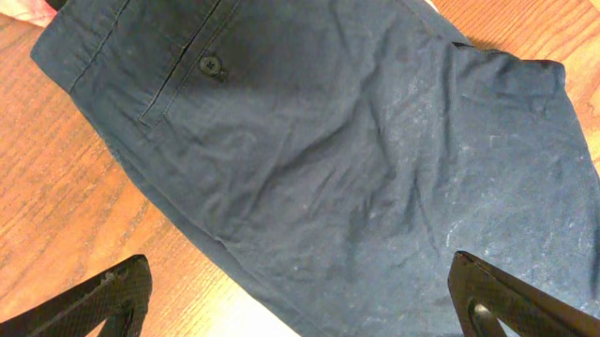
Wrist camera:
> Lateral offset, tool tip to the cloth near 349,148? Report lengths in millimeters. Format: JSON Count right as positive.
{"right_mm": 41}
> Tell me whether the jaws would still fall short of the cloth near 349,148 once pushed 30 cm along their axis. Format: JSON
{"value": false}
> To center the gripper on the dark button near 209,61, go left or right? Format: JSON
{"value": "left"}
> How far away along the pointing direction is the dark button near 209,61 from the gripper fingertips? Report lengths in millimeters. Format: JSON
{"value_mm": 175}
